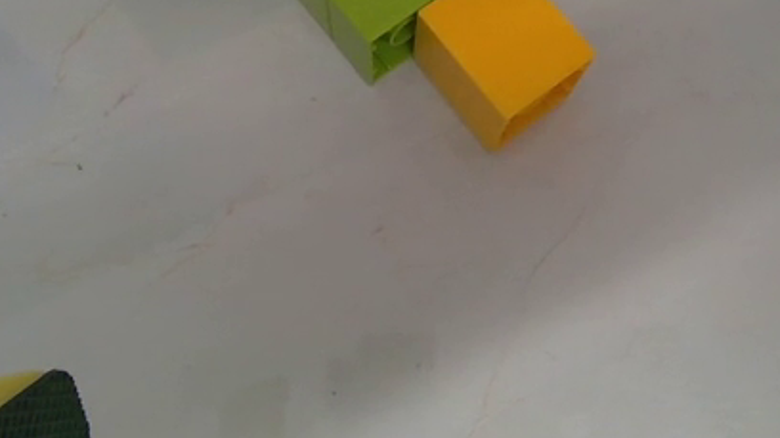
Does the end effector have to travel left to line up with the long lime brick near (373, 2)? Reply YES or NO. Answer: YES.
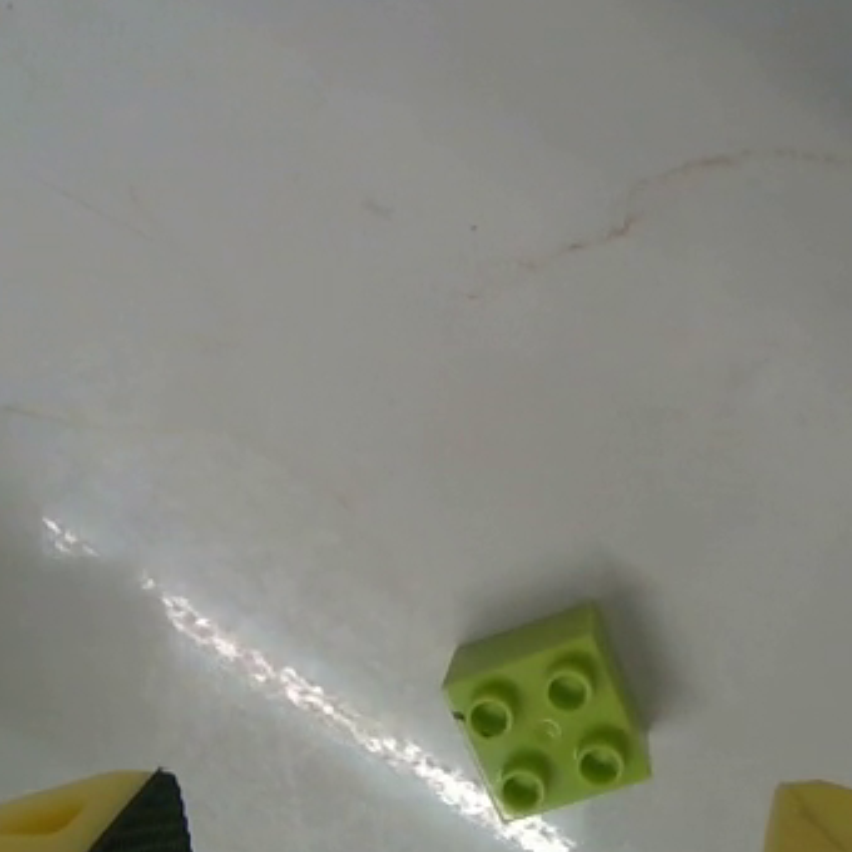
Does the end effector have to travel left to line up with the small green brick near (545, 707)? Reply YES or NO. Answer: NO.
